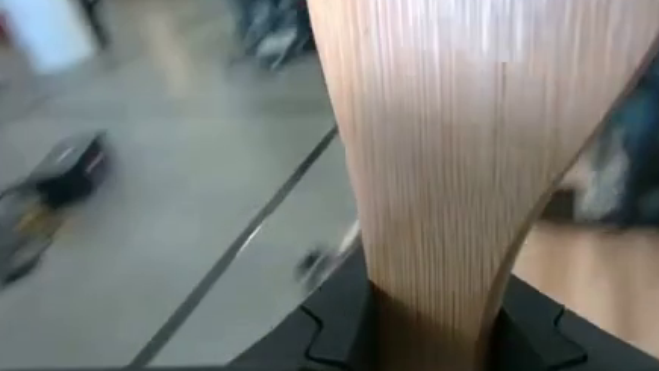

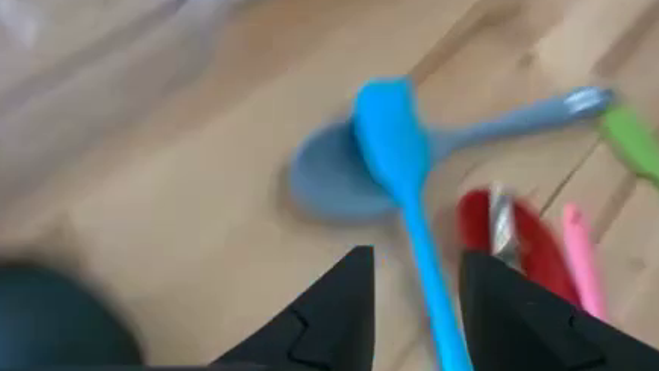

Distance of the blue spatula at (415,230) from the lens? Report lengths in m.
0.26 m
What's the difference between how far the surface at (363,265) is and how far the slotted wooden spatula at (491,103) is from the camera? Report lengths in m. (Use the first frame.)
0.03 m
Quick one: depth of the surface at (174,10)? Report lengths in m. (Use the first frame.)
5.75 m
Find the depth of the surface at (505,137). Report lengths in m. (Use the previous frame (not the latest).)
0.06 m
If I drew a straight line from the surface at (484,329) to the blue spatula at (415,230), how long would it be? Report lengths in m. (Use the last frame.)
0.18 m
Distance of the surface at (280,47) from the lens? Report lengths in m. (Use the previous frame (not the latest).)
4.17 m
